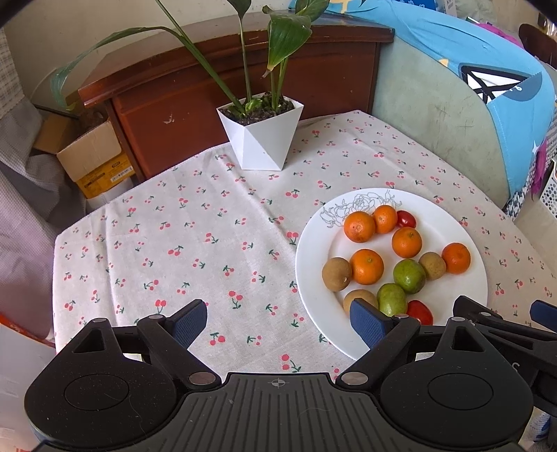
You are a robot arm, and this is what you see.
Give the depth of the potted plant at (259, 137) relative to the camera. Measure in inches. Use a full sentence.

The potted plant at (259, 137) lies at roughly 11.3 in from the camera.

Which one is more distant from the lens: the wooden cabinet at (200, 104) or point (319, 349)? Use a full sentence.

Of the wooden cabinet at (200, 104) and point (319, 349), the camera is farther from the wooden cabinet at (200, 104).

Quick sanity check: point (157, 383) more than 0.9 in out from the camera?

Yes

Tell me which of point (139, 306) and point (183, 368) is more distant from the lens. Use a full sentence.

When point (139, 306) and point (183, 368) are compared by camera distance, the farther is point (139, 306).

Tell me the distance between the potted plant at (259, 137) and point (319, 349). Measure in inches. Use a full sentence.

The vector from the potted plant at (259, 137) to point (319, 349) has a length of 9.2 in.

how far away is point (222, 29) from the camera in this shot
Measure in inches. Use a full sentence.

The z-distance from the camera to point (222, 29) is 11.1 in.

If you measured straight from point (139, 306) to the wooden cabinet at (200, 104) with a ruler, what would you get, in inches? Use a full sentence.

The distance separating point (139, 306) and the wooden cabinet at (200, 104) is roughly 10.4 in.

